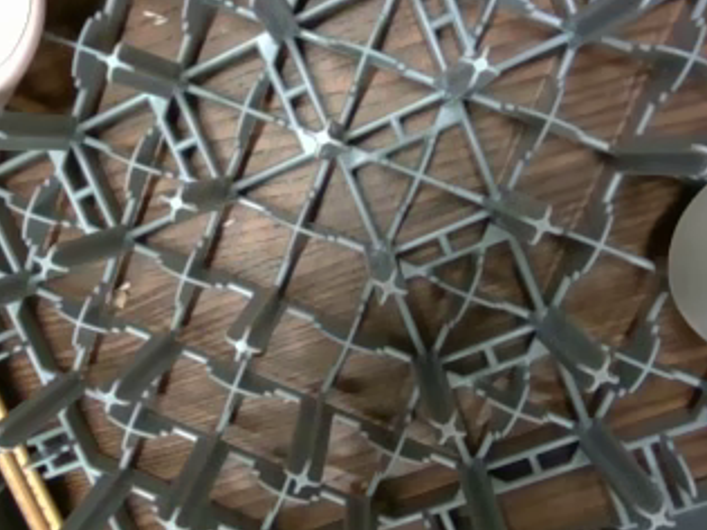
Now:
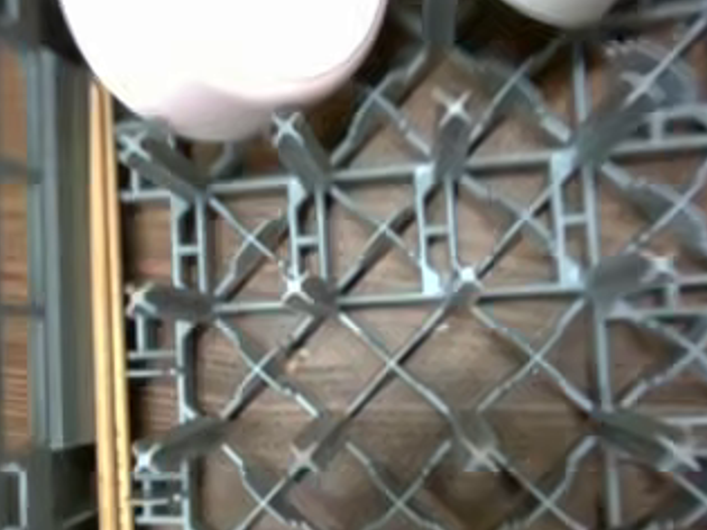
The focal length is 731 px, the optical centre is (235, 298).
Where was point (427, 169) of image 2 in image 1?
[156, 93]
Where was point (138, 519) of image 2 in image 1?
[45, 476]
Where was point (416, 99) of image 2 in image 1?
[131, 28]
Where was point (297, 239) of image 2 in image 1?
[75, 194]
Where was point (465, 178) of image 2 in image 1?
[192, 87]
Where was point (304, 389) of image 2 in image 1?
[134, 319]
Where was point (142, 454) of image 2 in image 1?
out of view
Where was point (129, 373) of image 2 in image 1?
out of view
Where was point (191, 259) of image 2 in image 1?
out of view
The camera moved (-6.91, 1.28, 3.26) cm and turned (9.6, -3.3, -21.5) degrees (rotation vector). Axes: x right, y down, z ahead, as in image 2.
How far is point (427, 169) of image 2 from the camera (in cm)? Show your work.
In image 1: (156, 93)
Lens distortion: small
Corrected for the turn = (156, 93) rotated by (-9.6, 3.3, 21.5) degrees = (255, 212)
Shift in x = 255 - 427 = -172 px
Pixels from centre = 255 - 235 = 20 px
Depth = (focal length * move right - pixels from centre * move ahead) / shift = (731 * (-6.91) - 20 * 3.26) / (-172) = (-5051.21 - 65.2) / (-172) = -5116.41 / (-172) = 29.7 cm
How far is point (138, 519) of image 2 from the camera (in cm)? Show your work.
In image 1: (45, 476)
Lens distortion: small
Corrected for the turn = (45, 476) rotated by (-9.6, 3.3, 21.5) degrees = (4, 526)
Shift in x = 4 - 138 = -134 px
Pixels from centre = 4 - 235 = -231 px
Depth = (focal length * move right - pixels from centre * move ahead) / shift = (731 * (-6.91) - (-231) * 3.26) / (-134) = (-5051.21 - (-753.06)) / (-134) = -4298.15 / (-134) = 32.1 cm
